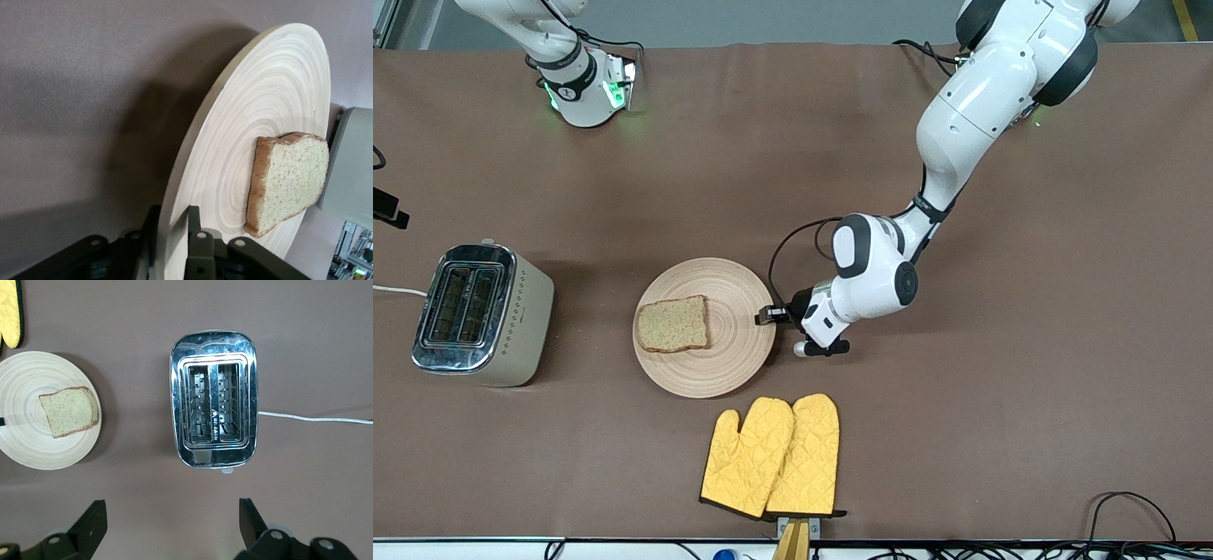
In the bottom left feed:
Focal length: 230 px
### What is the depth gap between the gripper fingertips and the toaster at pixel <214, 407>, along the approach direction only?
24.9 centimeters

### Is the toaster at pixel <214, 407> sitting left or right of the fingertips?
Right

